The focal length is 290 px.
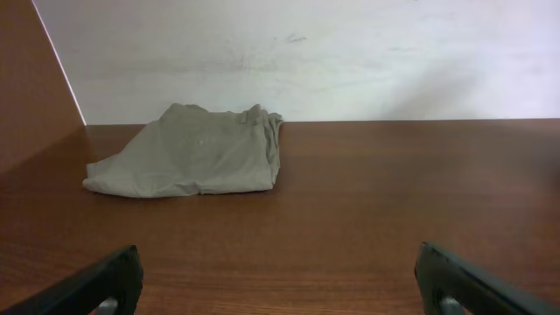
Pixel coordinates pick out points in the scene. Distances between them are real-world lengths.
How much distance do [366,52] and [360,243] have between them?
0.384m

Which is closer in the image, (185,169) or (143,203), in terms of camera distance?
(143,203)

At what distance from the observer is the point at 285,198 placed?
40.1 centimetres

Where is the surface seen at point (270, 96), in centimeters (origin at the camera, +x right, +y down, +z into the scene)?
(-2.2, -13.2, 61.1)

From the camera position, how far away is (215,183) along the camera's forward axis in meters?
0.408

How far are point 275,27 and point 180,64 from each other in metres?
0.214

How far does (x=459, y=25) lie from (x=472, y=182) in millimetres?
296

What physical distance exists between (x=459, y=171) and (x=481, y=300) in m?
0.432

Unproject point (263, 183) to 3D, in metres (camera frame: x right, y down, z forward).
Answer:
(-0.024, 0.035, 0.396)

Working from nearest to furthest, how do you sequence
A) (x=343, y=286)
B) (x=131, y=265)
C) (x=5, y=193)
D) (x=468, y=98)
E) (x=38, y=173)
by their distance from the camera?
(x=131, y=265) → (x=343, y=286) → (x=5, y=193) → (x=38, y=173) → (x=468, y=98)

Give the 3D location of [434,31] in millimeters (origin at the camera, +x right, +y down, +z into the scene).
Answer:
(282, -232, 518)

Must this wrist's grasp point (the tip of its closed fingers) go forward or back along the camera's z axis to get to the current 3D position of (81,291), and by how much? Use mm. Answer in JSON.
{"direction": "back", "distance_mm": 27}

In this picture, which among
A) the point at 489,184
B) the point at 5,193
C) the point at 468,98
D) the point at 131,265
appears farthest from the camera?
the point at 468,98

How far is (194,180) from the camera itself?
0.416 m

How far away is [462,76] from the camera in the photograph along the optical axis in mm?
550

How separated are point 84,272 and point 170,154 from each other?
1.353 feet

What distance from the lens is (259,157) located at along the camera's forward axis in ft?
1.403

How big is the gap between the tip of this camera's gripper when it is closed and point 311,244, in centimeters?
24.1

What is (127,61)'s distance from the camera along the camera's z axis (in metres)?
0.606

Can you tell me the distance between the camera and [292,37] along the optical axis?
547 mm

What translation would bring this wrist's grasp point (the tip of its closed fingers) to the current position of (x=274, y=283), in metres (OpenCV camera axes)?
(-0.006, 0.092, 0.187)

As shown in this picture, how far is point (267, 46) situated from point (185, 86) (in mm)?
202

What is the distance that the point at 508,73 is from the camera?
1.766 ft

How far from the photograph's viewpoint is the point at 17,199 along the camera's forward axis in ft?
1.441

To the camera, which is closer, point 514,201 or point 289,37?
point 514,201

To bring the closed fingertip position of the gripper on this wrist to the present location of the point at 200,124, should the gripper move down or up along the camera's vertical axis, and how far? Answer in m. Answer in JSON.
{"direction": "up", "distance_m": 0.098}
